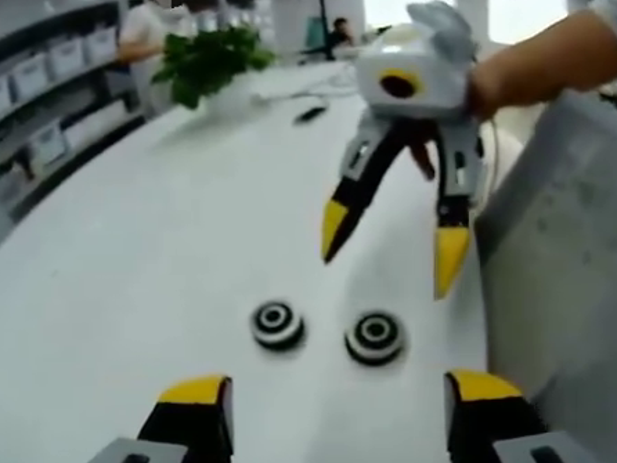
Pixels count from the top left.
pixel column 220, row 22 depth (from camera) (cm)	267.0
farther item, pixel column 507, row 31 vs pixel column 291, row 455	pixel column 507, row 31
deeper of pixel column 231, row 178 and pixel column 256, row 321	pixel column 231, row 178
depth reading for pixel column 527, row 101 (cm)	20.7
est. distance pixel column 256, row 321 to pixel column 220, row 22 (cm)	363.3
